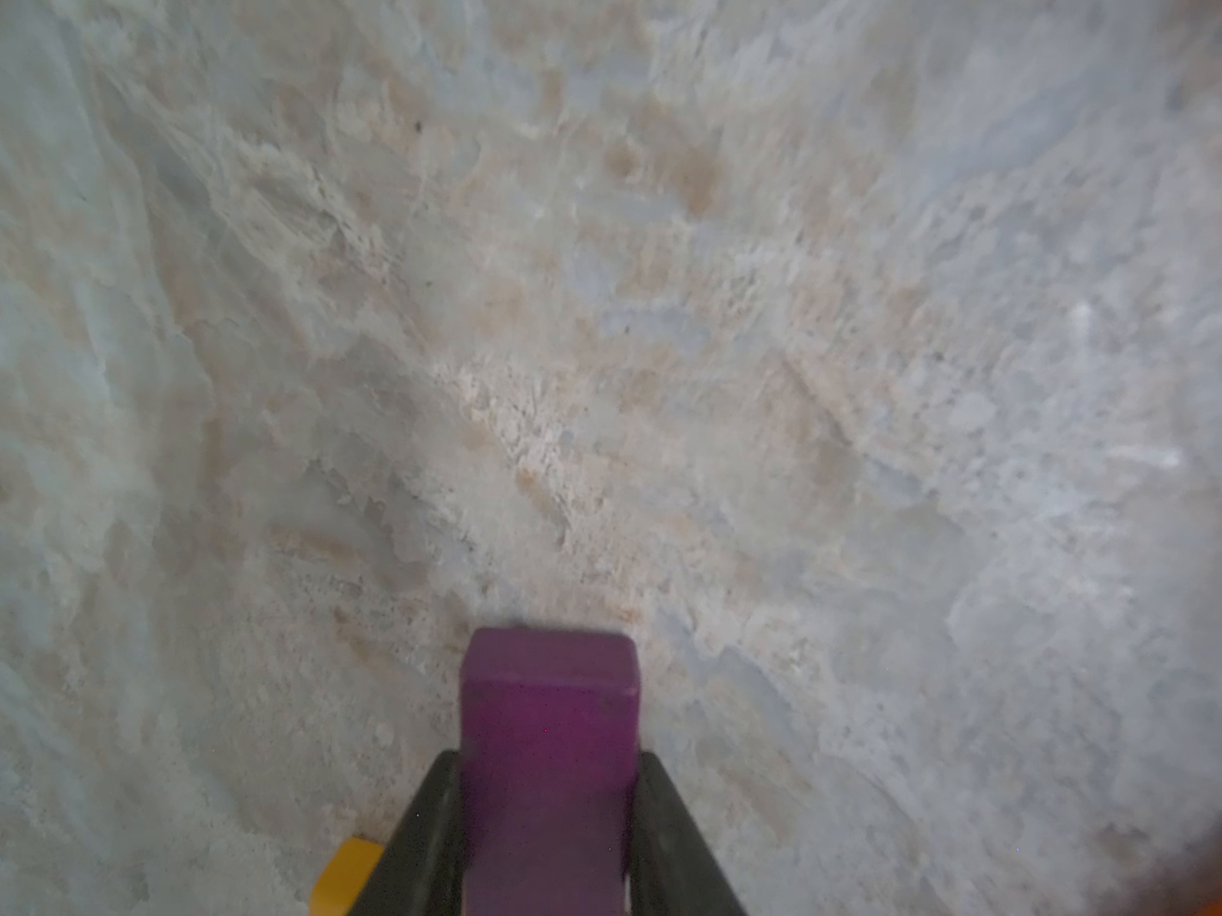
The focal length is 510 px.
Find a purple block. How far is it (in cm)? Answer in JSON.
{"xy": [552, 687], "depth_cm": 7.9}
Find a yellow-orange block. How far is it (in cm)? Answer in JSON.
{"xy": [347, 872], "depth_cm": 10.9}
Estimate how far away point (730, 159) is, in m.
0.070
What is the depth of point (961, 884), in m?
0.086
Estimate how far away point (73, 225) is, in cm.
9.6
